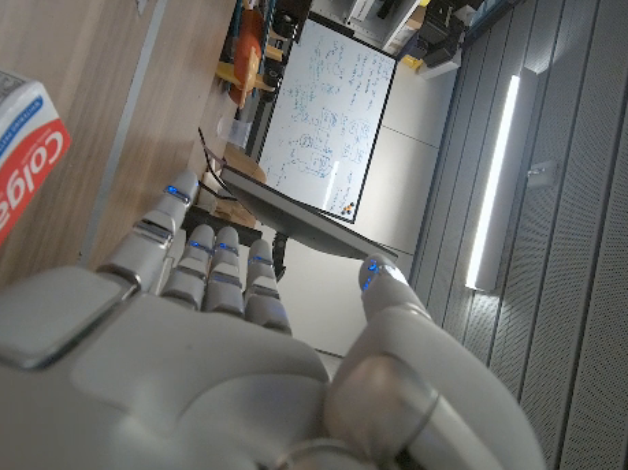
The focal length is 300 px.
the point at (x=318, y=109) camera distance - 208.8 cm
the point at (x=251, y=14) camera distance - 66.1 cm
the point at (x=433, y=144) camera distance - 256.0 cm
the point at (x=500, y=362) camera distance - 158.2 cm
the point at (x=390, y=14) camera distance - 234.4 cm
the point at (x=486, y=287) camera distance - 175.2 cm
